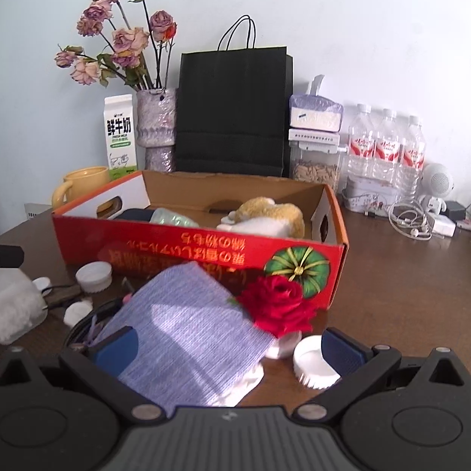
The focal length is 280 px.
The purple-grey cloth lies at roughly 0.186 m from the camera.
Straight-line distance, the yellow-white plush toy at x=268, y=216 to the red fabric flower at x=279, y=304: 0.146 m.
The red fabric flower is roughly 0.056 m across.
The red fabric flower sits 0.204 m from the camera.
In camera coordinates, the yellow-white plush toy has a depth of 0.323 m.
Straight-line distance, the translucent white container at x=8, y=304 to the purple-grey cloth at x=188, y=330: 0.171 m.
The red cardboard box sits 0.267 m from the camera.
